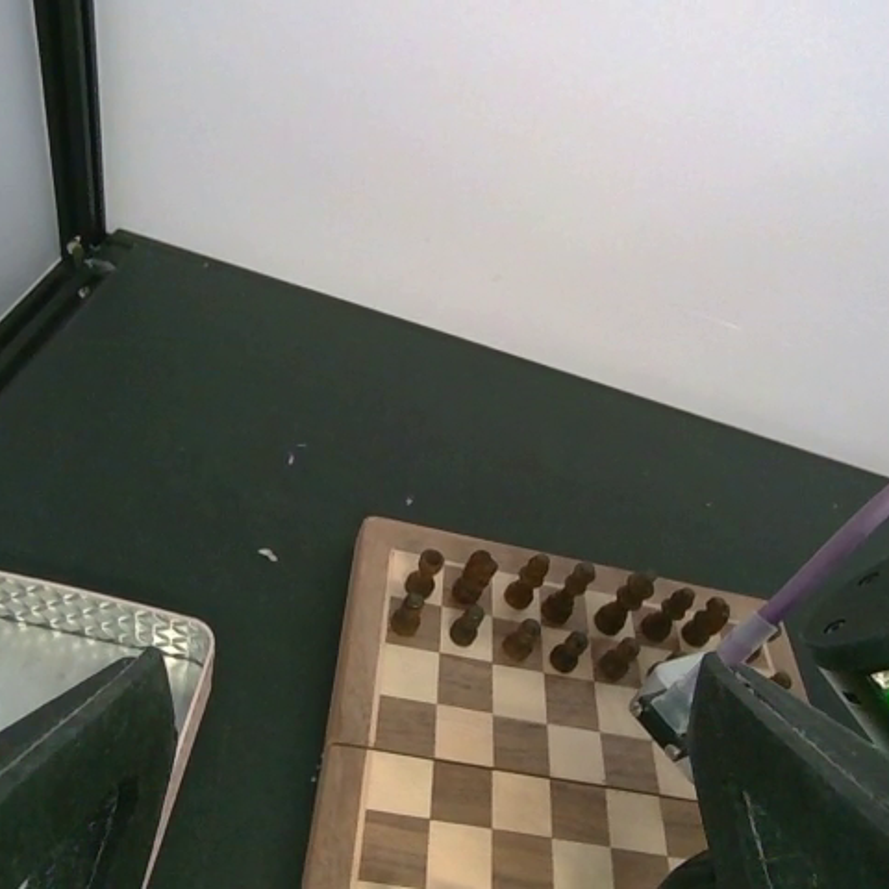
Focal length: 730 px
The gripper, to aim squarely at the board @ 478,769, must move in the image down.
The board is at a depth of thirty-six centimetres.
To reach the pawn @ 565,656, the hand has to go right.
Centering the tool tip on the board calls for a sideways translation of two centimetres right.
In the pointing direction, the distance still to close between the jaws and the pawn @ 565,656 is twenty-four centimetres.
